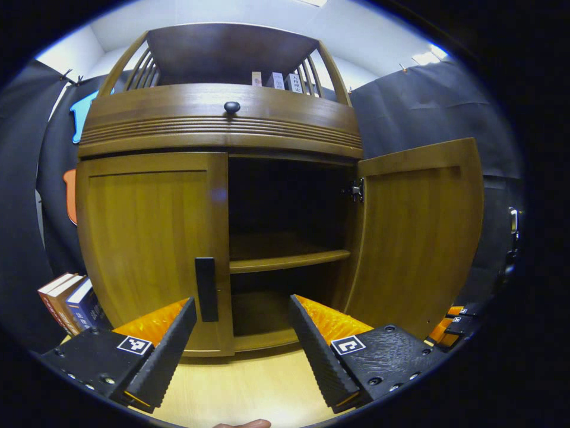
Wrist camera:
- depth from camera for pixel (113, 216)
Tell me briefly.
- The depth of pixel (113, 216) is 20.6 cm.
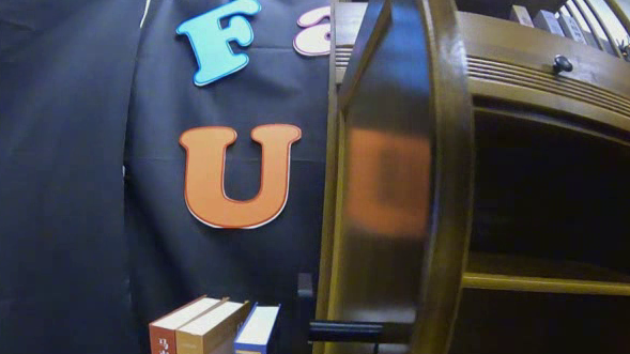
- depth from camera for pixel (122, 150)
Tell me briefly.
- The depth of pixel (122, 150) is 74.2 cm.
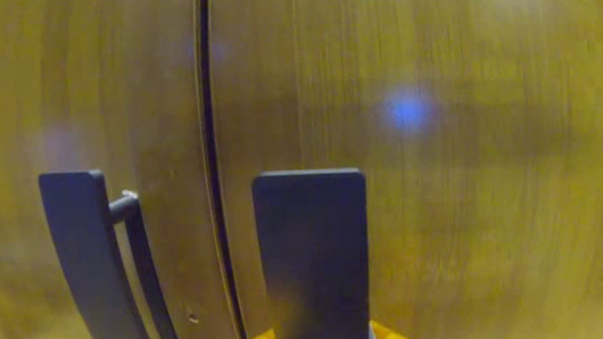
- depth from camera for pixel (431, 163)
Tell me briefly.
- The depth of pixel (431, 163) is 13.0 cm.
